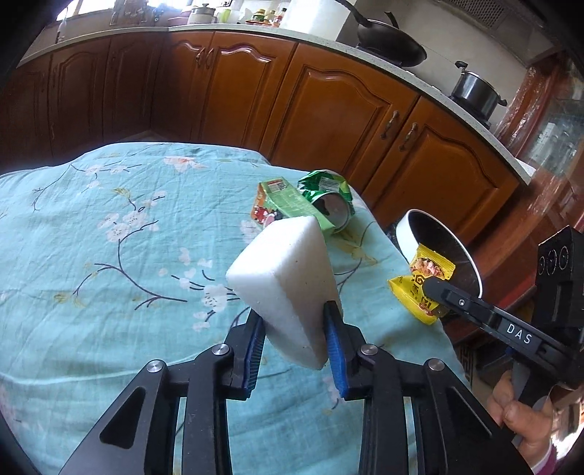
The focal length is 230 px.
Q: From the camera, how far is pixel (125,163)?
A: 25.6 cm
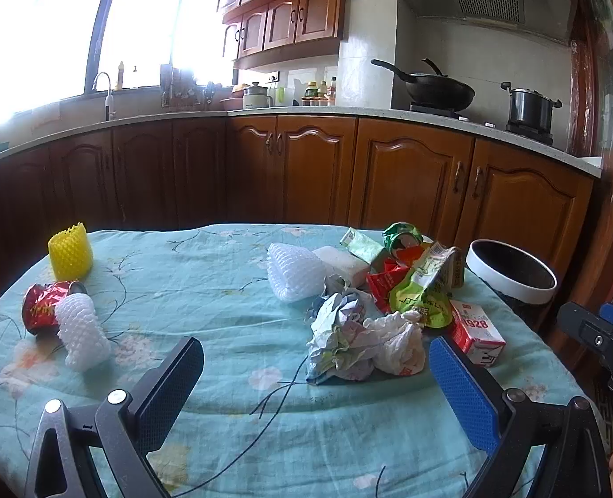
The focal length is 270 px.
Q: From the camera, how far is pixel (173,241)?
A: 52.5 cm
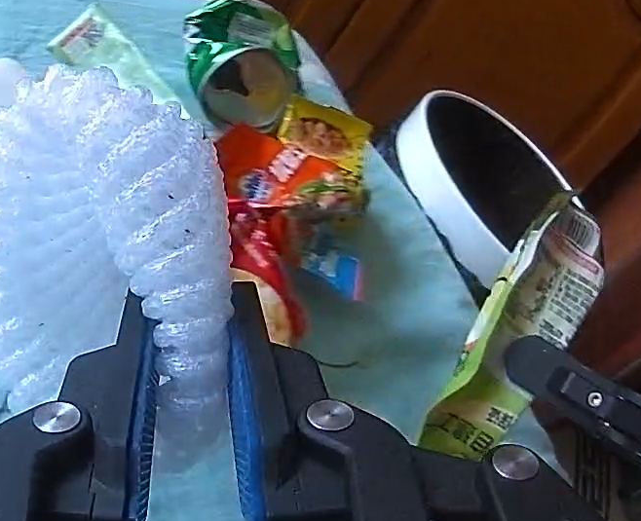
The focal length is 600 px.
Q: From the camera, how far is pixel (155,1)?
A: 40.4 cm
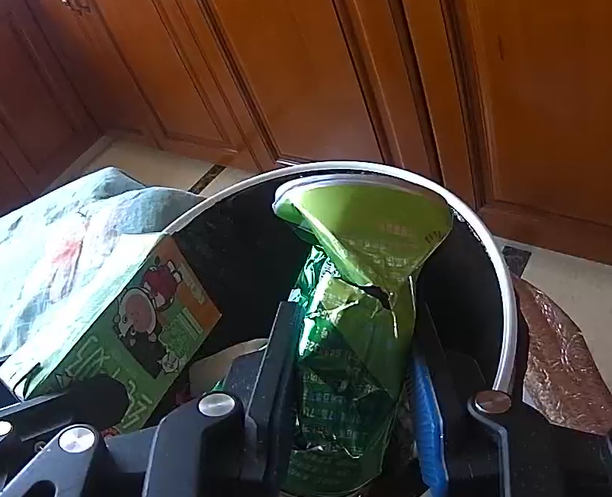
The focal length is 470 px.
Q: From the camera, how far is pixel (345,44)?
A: 58.7 cm
